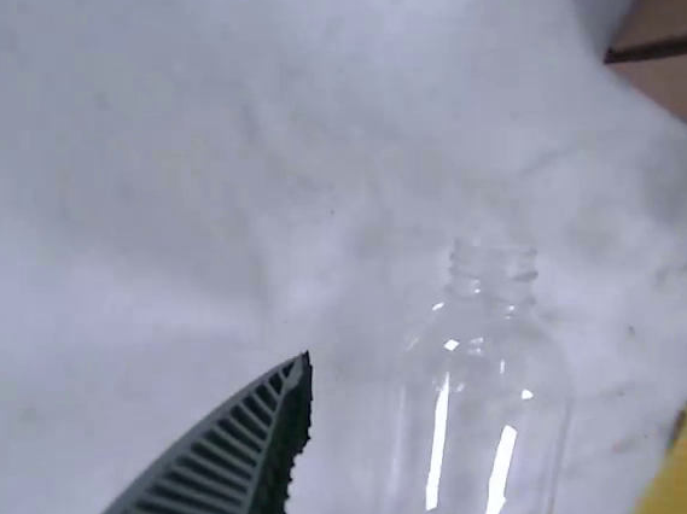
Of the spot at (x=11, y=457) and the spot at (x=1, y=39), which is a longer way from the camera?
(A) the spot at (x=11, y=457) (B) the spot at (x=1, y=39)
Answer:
A
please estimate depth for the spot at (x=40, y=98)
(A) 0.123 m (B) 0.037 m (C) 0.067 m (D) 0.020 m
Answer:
A
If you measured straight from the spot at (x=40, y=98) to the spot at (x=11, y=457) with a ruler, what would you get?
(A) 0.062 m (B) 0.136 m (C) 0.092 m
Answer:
C
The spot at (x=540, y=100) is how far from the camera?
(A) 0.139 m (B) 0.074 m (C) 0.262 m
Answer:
A
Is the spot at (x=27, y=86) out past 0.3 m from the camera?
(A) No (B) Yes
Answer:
A
